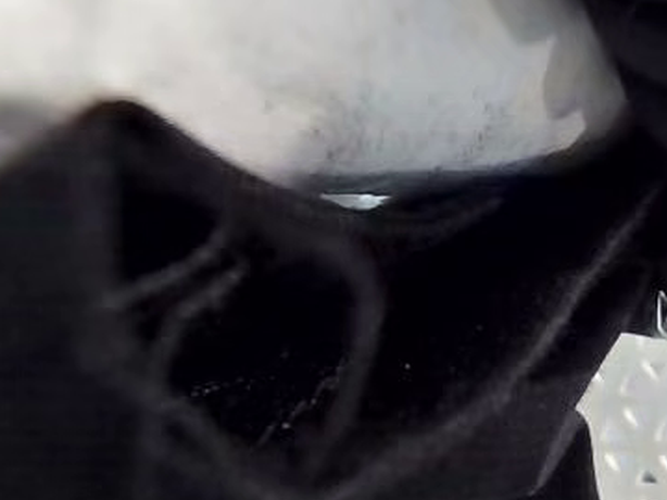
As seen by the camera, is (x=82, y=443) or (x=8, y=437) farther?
(x=8, y=437)

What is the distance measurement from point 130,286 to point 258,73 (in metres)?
0.023

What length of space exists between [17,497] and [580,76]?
0.280 ft

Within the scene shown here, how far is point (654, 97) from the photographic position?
60 millimetres

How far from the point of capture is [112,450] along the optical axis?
2.02 inches

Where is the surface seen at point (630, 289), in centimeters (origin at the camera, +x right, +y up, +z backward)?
(4.5, -0.6, -7.9)

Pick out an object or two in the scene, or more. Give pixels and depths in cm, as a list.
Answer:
- black cloth (176,463): 5.4 cm

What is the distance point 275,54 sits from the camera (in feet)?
0.181

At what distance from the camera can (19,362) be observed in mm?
71

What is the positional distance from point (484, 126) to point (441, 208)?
1.1 cm

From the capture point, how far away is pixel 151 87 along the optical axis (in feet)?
0.169

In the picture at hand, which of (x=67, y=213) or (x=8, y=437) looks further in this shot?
(x=8, y=437)

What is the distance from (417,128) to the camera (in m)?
0.064

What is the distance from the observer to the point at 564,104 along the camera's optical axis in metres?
0.069

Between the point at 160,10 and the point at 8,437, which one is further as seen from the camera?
the point at 8,437

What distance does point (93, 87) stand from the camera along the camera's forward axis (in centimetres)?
5.0

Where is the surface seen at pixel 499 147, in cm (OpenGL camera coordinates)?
(2.1, 1.3, -6.9)
